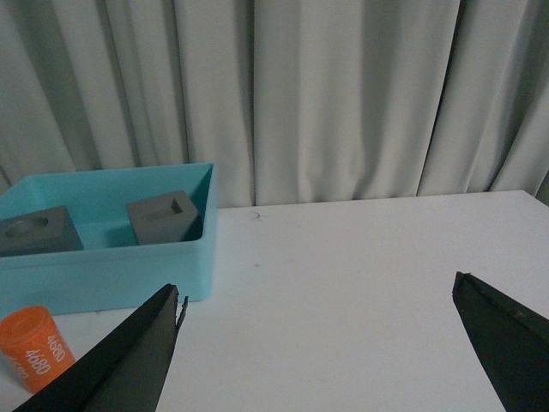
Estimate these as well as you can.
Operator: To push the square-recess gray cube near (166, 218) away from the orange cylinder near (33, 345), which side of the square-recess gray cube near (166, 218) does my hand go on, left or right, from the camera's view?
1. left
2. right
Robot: 1
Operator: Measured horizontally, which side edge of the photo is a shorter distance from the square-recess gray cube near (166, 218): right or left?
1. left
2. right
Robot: 1
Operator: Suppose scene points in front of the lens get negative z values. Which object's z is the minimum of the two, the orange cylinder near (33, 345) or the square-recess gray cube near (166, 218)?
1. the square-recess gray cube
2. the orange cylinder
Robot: 1
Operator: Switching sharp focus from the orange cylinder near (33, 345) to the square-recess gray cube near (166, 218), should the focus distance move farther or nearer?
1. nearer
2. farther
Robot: 2
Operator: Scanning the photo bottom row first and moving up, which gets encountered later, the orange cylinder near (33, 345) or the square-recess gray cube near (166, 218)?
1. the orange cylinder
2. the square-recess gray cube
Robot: 2
